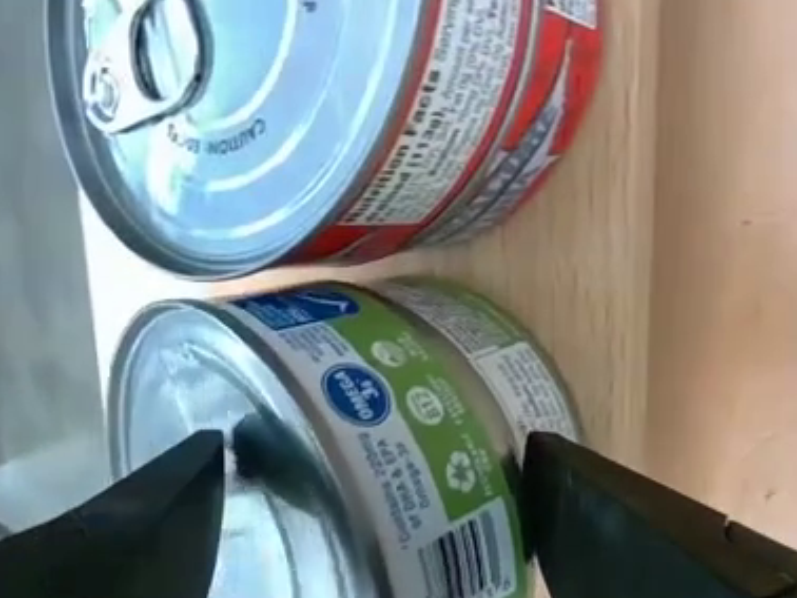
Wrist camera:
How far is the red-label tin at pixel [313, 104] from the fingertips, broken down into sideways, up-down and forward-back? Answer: Estimate: 1.1 cm left, 5.4 cm up and 0.2 cm forward.
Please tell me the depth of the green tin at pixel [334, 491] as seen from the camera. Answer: 9.2 cm.
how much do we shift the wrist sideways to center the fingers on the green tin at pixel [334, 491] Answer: 0.8 cm left to line up with the green tin at pixel [334, 491].
